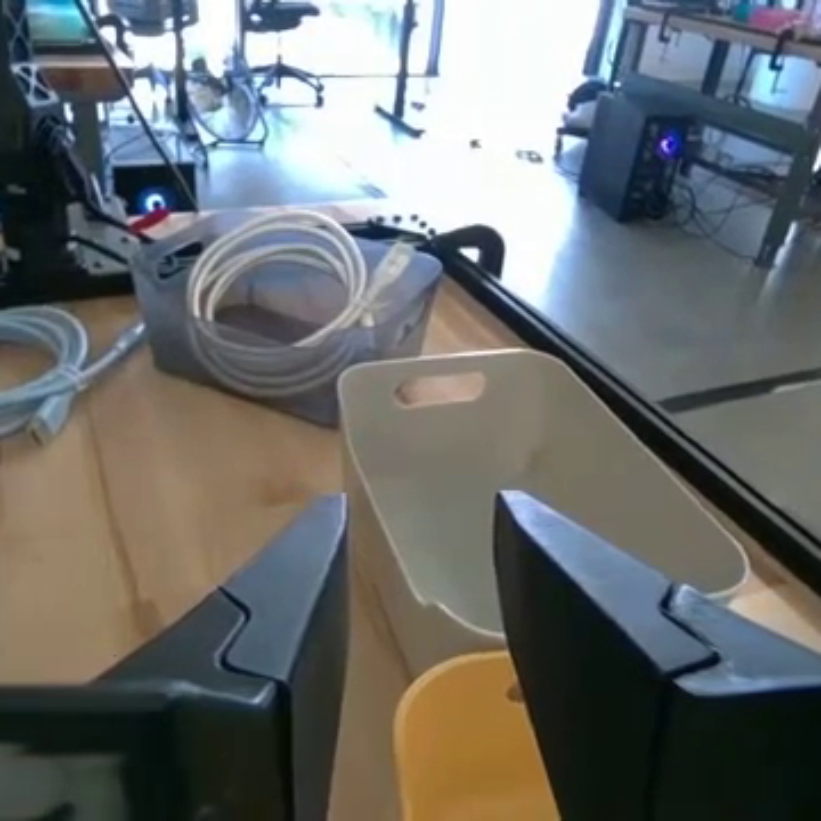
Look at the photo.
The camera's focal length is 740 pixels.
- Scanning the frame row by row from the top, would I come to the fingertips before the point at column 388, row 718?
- Yes.
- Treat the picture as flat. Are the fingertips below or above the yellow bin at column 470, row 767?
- Above.
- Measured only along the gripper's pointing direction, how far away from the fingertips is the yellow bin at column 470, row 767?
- About 121 mm.
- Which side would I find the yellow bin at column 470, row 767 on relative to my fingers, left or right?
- Right.
